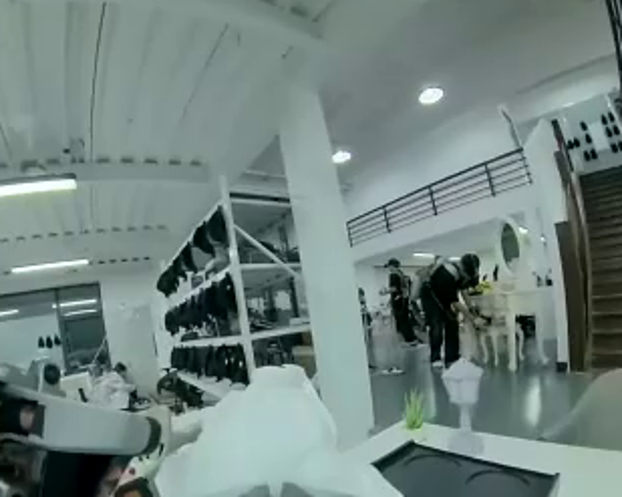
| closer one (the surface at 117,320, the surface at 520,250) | the surface at 520,250 |
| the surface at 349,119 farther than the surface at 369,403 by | 349 cm |
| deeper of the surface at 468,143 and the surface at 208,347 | the surface at 468,143 |
